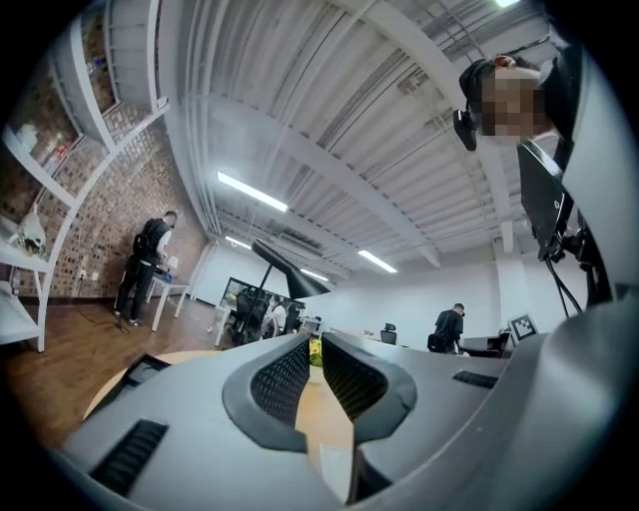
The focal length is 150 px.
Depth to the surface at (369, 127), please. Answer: Approximately 141.3 cm.
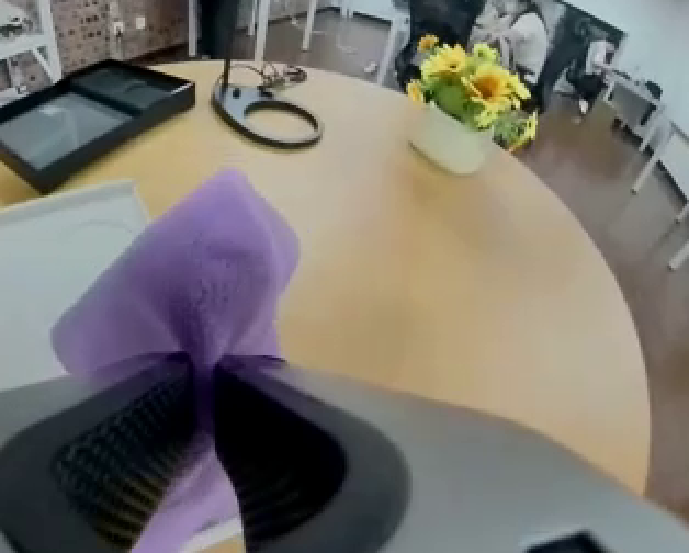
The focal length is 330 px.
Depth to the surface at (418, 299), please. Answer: Approximately 35.8 cm.
